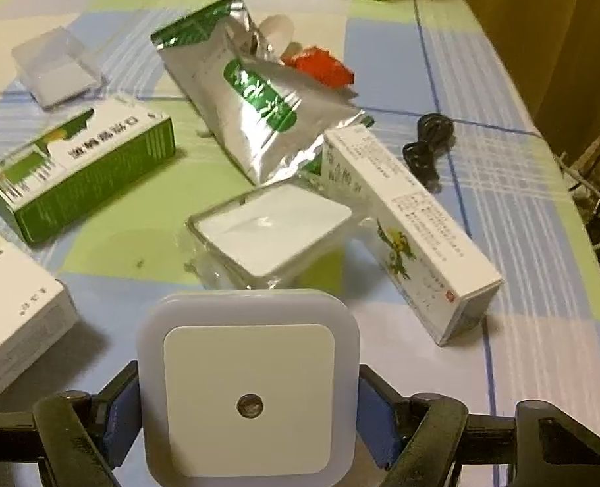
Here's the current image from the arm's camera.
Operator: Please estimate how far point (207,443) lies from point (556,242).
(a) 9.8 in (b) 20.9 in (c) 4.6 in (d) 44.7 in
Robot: a
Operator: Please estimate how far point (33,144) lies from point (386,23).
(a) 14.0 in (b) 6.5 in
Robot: a
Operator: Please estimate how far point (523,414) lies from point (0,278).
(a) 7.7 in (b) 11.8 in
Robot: a
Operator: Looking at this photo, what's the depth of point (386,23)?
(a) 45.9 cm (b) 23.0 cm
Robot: a
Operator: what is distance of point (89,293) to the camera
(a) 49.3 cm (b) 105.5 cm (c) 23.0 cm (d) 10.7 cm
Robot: c
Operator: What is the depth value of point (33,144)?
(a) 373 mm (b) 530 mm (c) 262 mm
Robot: c
